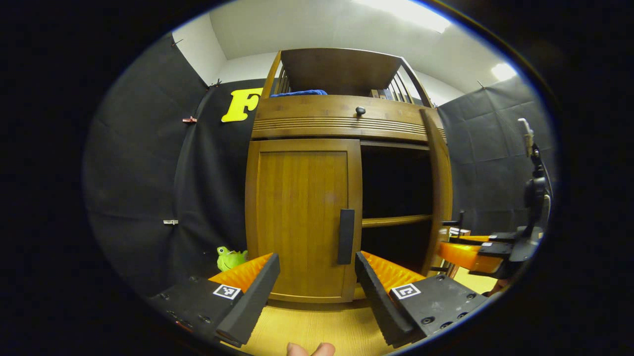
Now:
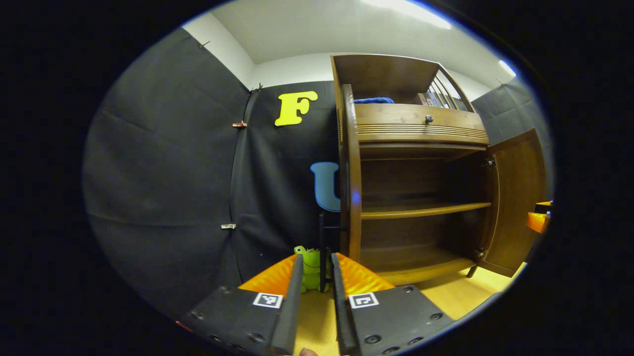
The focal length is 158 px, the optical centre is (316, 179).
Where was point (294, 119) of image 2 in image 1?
[240, 115]
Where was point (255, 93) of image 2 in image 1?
[212, 89]
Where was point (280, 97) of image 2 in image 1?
[233, 93]
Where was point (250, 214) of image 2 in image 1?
[191, 211]
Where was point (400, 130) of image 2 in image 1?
[321, 123]
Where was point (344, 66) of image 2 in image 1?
[293, 60]
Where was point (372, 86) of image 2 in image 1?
[325, 82]
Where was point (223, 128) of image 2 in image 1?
[173, 123]
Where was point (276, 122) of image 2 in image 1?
[223, 119]
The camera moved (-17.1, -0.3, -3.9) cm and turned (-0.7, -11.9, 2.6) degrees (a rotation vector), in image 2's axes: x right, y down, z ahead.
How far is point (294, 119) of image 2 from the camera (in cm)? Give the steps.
In image 1: (240, 115)
Lens distortion: too large to triangulate
Estimated depth ≈ 98.3 cm
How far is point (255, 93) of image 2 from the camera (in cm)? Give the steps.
In image 1: (212, 89)
Lens distortion: too large to triangulate
Estimated depth ≈ 104.7 cm
